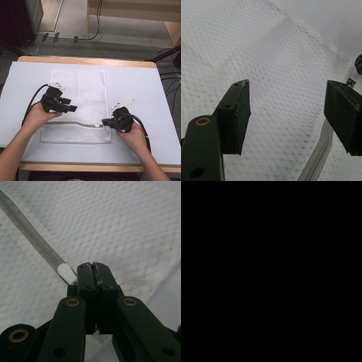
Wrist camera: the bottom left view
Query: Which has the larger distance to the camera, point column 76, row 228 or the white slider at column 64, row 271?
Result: point column 76, row 228
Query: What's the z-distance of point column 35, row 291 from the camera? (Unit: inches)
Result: 5.3 inches
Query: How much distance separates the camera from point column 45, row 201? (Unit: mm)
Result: 173 millimeters
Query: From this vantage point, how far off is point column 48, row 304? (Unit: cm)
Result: 11.4 centimeters
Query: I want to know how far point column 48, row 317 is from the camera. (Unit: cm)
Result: 10.9 centimeters
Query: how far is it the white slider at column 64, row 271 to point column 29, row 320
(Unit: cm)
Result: 4.4 centimeters
